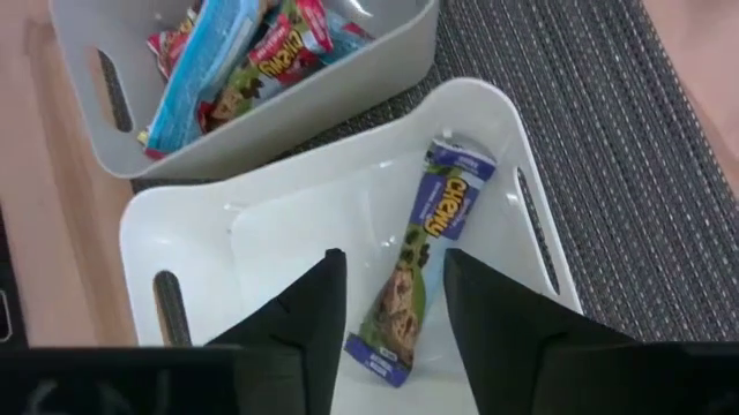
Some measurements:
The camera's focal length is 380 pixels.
Prompt: The single blue-ended Chewy bar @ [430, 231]: nearer than 0.2 metres to the end effector's fingertips?
Response: Yes.

